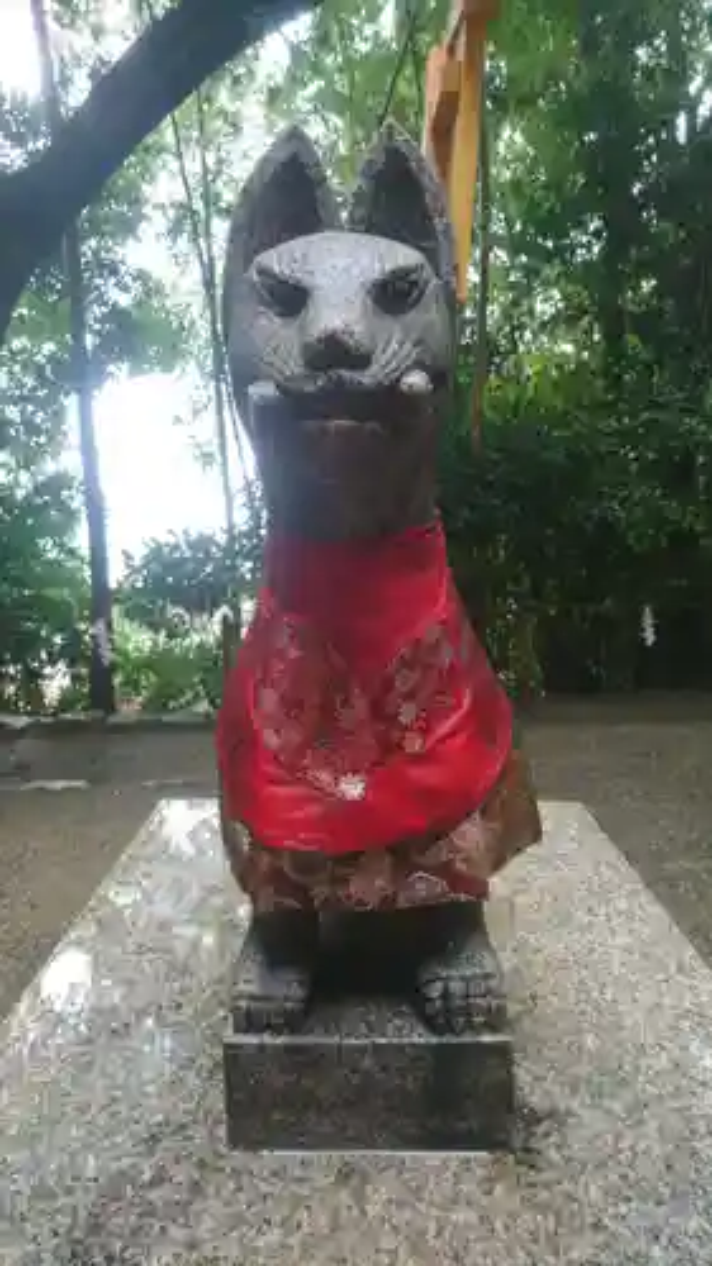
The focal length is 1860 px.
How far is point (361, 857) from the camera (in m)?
1.469
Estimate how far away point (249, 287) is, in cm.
145.3
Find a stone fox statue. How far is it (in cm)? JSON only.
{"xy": [356, 601], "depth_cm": 146.6}
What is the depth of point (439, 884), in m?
1.479
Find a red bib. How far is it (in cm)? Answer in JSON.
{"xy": [361, 700], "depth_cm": 147.1}
